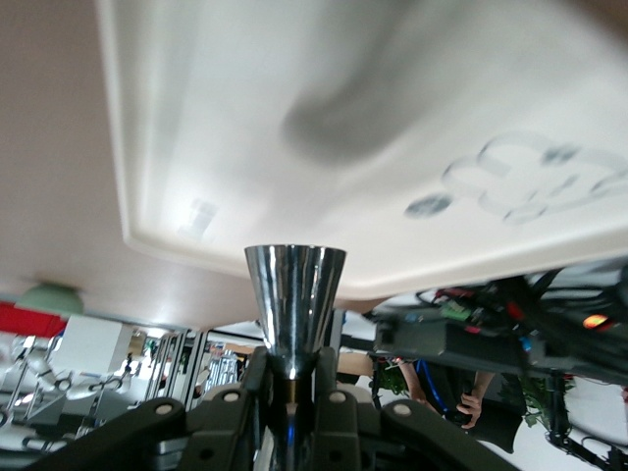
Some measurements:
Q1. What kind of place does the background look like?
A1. A robotics lab or workshop

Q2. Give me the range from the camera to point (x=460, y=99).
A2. Estimated at 117 mm.

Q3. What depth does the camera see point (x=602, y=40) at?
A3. Its depth is about 91 mm.

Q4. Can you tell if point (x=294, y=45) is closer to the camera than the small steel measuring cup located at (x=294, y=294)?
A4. yes

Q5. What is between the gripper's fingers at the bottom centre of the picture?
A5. It is a shiny, cone-shaped cup that looks like a jigger.

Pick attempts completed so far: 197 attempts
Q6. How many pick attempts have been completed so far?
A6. 197 attempts

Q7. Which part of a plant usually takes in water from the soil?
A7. The roots

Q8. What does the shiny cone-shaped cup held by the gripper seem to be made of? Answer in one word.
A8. Metal

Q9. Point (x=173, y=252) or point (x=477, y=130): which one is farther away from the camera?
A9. Looks like point (x=173, y=252).

